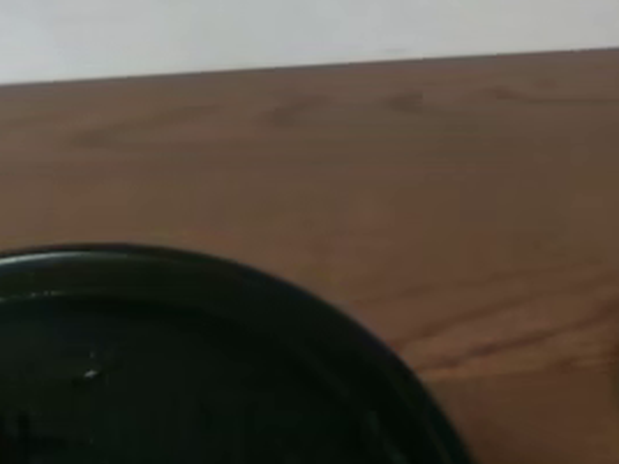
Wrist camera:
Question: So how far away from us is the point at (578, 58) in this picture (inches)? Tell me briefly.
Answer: The point at (578, 58) has a depth from the camera of 24.5 in.

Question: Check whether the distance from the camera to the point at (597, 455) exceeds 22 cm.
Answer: yes

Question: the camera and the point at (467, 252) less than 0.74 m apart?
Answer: yes

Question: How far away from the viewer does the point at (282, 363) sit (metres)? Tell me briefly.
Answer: The z-distance from the camera to the point at (282, 363) is 0.337 m.

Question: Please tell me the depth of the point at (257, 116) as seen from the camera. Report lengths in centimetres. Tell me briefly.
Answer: The point at (257, 116) has a depth from the camera of 54.8 cm.

